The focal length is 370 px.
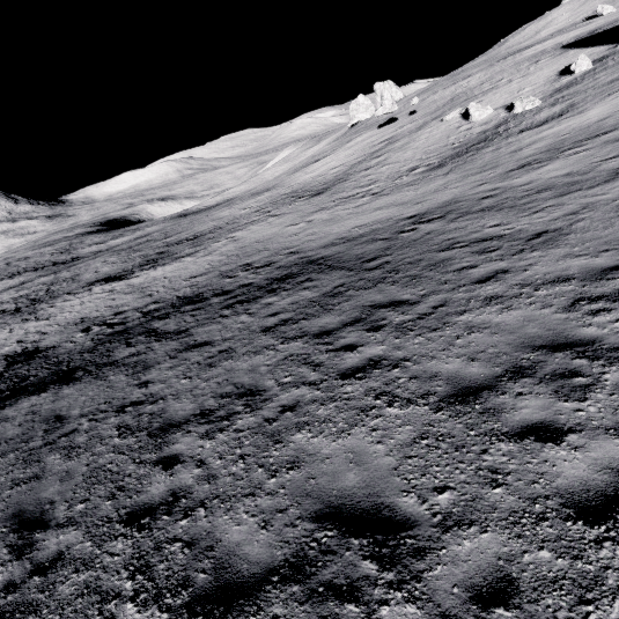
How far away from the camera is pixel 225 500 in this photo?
539 centimetres

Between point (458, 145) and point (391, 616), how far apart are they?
28.9 metres

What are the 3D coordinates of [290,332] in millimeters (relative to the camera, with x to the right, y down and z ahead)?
(-503, 604, 9970)

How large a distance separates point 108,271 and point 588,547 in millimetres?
41852

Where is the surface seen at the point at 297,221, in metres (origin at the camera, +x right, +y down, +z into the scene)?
(-0.85, -6.40, 26.56)

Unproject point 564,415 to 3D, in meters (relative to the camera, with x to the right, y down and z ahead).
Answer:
(3.21, 1.34, 4.72)

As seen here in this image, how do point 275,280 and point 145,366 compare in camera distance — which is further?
point 275,280

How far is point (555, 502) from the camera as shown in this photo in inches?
151

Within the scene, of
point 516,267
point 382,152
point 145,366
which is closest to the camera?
point 516,267

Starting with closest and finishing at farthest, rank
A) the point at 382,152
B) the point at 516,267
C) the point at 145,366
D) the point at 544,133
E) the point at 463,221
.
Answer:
the point at 516,267 → the point at 145,366 → the point at 463,221 → the point at 544,133 → the point at 382,152

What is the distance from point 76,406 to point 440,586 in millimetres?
10090

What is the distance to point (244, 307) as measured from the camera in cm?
1347

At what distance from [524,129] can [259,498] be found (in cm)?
2535

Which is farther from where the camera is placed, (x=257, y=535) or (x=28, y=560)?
(x=28, y=560)

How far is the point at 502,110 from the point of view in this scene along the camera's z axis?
1097 inches

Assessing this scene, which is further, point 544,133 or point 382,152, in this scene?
point 382,152

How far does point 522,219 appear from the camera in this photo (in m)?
11.2

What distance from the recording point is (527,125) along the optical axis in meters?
22.3

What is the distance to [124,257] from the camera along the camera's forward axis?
44.5 metres

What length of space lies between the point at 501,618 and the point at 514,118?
29390 mm

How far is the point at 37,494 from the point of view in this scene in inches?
275

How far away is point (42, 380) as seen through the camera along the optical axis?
529 inches

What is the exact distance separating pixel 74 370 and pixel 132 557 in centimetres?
1023
